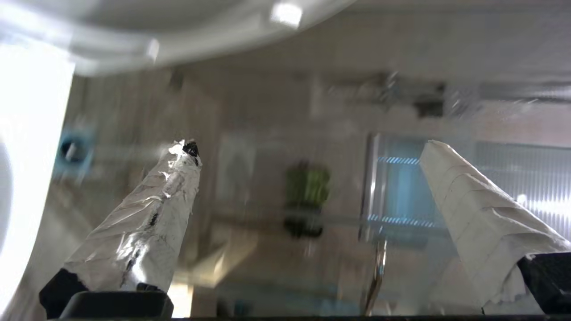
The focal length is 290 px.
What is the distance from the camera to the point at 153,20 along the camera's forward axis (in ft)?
1.230

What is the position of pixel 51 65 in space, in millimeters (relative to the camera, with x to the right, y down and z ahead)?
(-378, -162, 457)

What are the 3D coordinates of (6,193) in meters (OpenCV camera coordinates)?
(-0.406, 0.039, 0.414)

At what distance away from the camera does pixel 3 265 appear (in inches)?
16.04

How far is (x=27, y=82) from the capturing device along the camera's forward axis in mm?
427

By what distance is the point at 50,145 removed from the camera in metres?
0.458

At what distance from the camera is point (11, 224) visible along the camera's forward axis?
1.369 ft

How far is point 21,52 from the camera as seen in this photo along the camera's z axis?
1.362 ft

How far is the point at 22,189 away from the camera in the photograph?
1.390 ft

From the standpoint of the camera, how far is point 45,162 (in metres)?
0.450

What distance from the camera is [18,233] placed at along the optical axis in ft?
1.381
